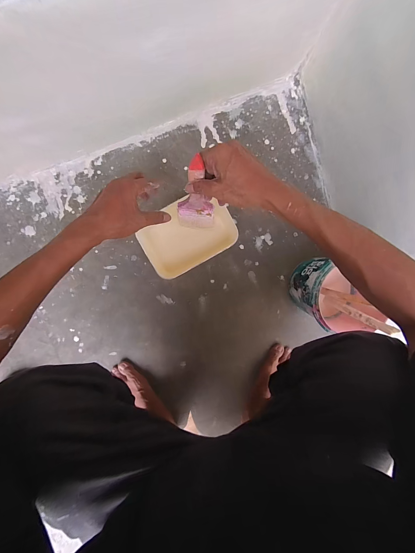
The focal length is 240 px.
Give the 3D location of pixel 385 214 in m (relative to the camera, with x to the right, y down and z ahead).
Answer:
(0.329, -0.114, 0.440)

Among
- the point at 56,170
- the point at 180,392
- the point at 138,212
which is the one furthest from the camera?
the point at 180,392

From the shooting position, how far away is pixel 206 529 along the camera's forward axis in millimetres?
301

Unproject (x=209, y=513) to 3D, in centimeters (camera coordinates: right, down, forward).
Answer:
(0.3, 31.1, 31.1)

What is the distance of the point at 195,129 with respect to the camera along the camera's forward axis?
0.55 meters

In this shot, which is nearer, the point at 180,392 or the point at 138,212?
the point at 138,212

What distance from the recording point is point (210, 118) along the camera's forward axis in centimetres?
54.9

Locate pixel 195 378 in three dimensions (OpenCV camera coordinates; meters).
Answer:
(-0.031, 0.258, 0.599)

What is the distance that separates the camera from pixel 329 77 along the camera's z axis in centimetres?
47.2

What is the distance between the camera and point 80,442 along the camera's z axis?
0.28 meters

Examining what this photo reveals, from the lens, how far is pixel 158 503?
30.4 cm

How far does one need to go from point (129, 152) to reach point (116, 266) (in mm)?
260

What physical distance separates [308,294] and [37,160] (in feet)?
2.04

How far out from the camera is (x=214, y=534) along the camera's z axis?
300 millimetres

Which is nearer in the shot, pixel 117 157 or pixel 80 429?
pixel 80 429

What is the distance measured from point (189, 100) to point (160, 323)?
20.04 inches

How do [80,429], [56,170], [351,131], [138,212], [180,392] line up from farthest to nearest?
1. [180,392]
2. [56,170]
3. [351,131]
4. [138,212]
5. [80,429]

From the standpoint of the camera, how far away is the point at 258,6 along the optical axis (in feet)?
1.28

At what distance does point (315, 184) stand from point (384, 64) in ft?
0.76

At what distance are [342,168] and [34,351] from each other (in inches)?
31.69

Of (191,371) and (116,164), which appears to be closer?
(116,164)

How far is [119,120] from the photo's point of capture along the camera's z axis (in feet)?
1.61

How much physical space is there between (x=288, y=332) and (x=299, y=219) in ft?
1.28
